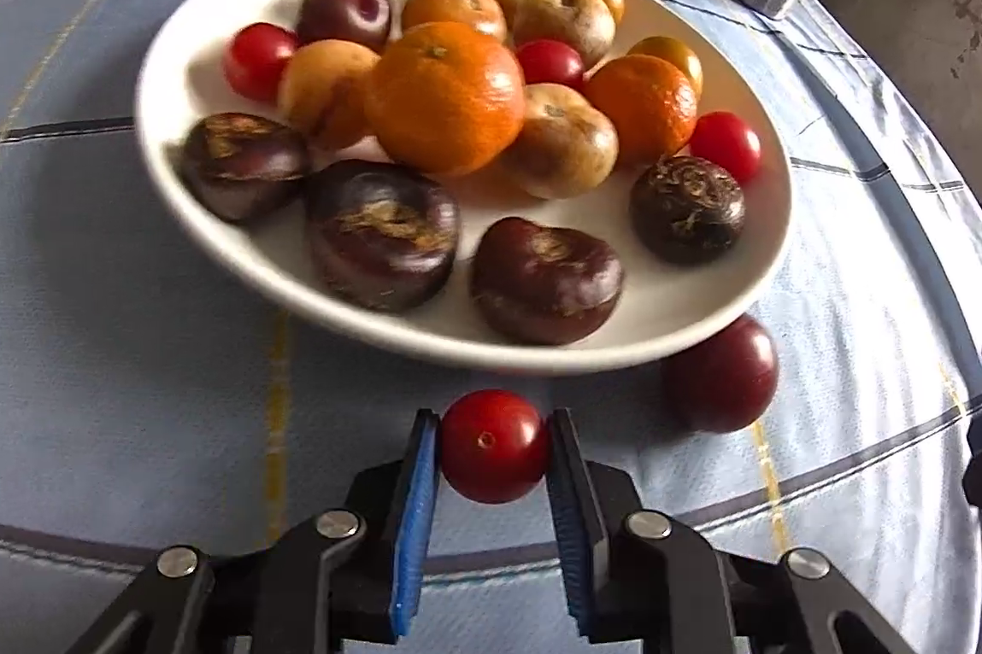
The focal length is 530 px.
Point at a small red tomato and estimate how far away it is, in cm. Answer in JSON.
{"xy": [496, 449], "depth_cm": 10.9}
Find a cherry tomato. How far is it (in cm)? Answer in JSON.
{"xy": [258, 52], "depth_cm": 15.7}
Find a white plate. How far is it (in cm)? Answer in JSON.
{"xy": [671, 310], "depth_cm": 15.3}
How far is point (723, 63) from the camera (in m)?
0.225
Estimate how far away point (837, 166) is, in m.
0.272
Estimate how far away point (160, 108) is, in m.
0.134
